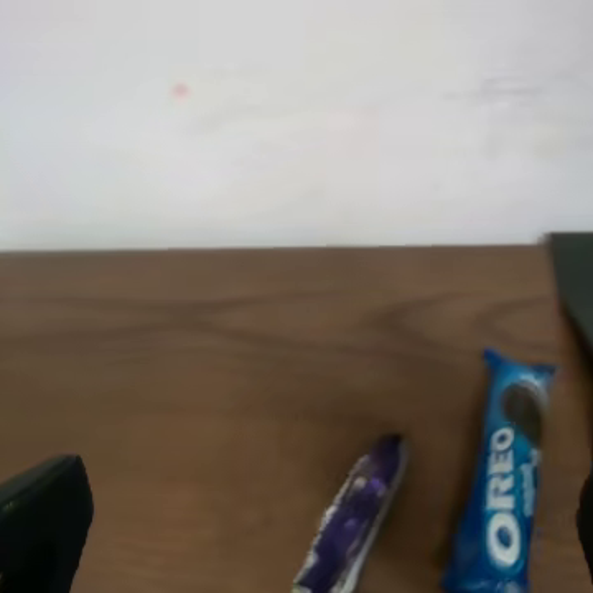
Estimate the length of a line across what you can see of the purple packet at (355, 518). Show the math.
Real size: about 3.6 cm
Edge pixels: (328, 506), (378, 528)
Size in pixels = sqrt((378 - 328)^2 + (528 - 506)^2) = 55 px
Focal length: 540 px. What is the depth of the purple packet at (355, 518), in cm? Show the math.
Depth = focal length * real size / size in pixels = 540 * 3.6 / 55 = 35.3 cm
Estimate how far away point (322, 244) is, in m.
0.613
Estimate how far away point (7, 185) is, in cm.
61.3
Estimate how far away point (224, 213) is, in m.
0.602
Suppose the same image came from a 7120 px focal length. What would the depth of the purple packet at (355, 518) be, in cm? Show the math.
Depth = focal length * real size / size in pixels = 7120 * 3.6 / 55 = 466.0 cm
